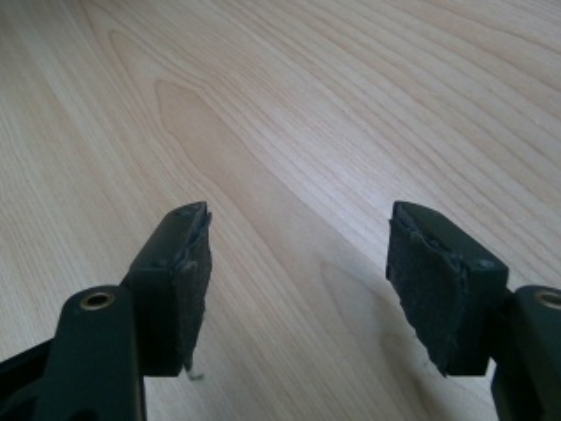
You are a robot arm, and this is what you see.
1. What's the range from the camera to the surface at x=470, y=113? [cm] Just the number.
15.0
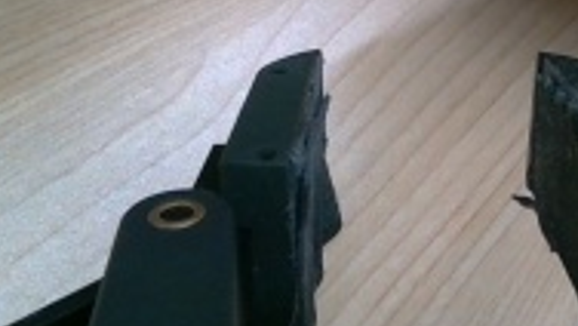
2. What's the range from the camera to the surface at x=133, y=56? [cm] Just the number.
15.5
